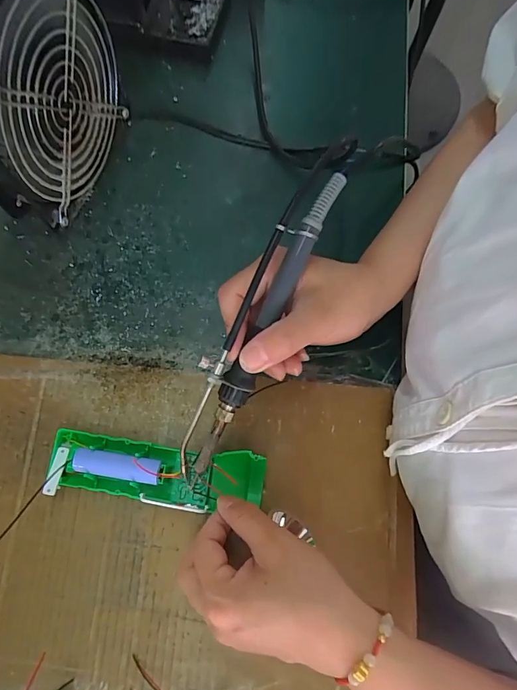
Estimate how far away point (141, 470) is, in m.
0.281
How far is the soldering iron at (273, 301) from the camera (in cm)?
24.9
